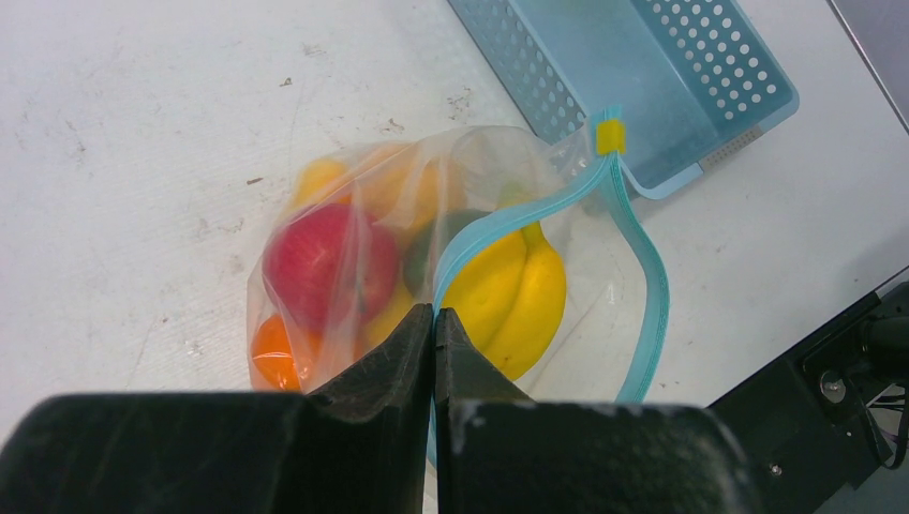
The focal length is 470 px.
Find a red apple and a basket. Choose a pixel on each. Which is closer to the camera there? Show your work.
Red apple: at (329, 261), depth ~ 25.2 cm
Basket: at (670, 58), depth ~ 48.6 cm
Comparison: 25.2 < 48.6
Closer to the camera: red apple
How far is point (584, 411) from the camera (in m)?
0.032
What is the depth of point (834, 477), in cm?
43.1
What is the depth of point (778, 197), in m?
0.490
